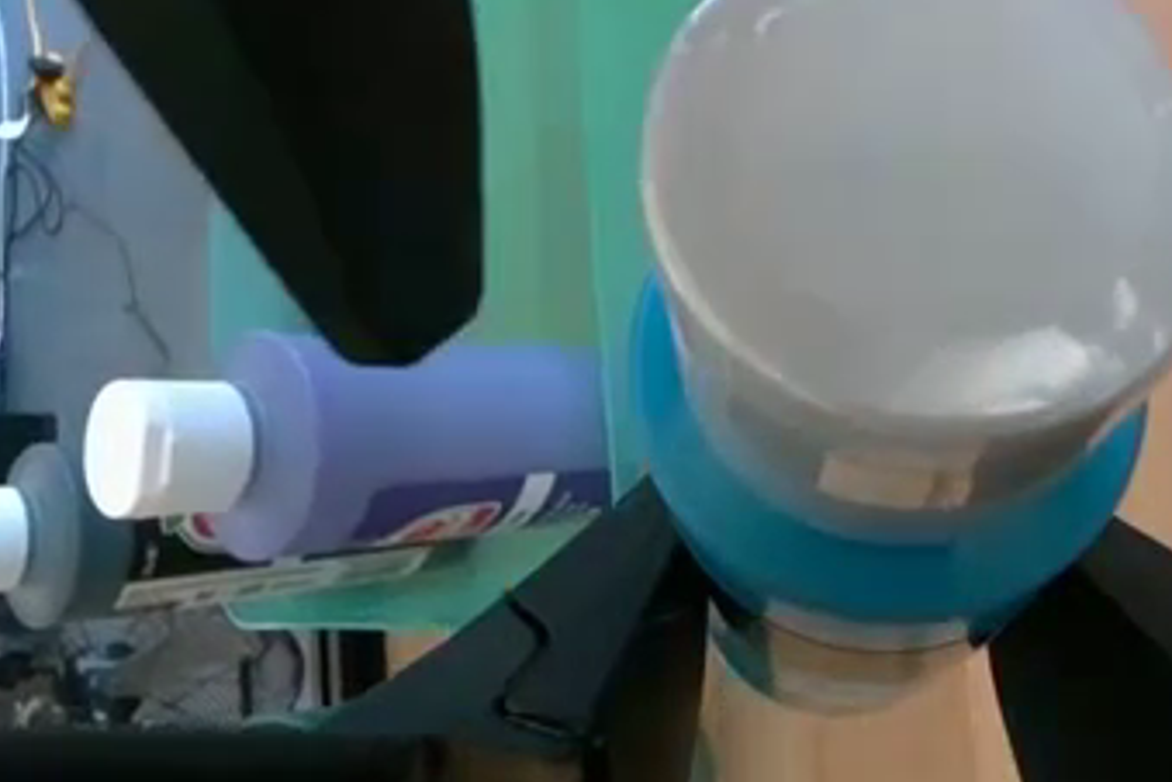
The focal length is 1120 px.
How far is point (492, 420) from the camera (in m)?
0.265
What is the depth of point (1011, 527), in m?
0.060
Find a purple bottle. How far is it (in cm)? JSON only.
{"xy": [330, 455], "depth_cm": 22.9}
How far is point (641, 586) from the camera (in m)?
0.076
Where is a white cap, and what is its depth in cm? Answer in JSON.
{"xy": [167, 448], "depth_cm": 21.5}
